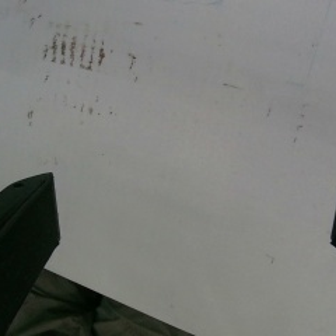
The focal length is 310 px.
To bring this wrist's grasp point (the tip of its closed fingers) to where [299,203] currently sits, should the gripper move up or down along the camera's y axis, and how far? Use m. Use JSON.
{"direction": "down", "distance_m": 0.024}

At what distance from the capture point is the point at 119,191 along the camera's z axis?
0.306 m

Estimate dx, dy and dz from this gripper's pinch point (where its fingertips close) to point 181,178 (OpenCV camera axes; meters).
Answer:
(0.004, 0.003, 0.174)

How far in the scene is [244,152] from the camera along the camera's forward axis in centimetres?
26.9

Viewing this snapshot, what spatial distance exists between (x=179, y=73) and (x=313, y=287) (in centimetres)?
22.2

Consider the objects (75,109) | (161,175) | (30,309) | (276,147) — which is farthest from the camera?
(30,309)

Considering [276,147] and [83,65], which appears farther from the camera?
[83,65]

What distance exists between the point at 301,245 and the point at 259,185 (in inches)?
2.45

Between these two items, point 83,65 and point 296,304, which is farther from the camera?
point 83,65

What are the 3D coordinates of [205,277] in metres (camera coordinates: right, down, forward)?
(0.035, 0.104, 0.289)

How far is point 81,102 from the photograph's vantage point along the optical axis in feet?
1.017

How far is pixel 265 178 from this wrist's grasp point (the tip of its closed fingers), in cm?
17.1

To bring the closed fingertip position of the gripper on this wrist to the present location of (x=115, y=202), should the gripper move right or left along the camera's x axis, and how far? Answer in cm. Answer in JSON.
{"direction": "left", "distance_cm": 6.1}

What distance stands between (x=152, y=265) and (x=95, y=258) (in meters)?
0.063

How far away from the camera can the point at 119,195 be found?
0.307 m

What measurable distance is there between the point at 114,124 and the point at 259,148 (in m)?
0.141

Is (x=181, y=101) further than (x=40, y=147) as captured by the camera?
No

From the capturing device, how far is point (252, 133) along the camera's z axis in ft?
0.870

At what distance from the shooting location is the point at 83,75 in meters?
0.307

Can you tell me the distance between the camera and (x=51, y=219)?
0.091 m

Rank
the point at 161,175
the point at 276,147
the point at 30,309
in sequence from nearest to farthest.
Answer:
1. the point at 276,147
2. the point at 161,175
3. the point at 30,309

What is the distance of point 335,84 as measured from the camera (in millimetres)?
244

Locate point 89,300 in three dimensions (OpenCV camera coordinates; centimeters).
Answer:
(-13.2, 22.2, 50.7)

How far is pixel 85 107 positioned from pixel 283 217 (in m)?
0.216

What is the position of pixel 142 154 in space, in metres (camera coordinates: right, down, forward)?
(-0.025, -0.013, 0.296)

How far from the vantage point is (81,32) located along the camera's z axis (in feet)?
0.996

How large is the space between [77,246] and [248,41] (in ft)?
0.865
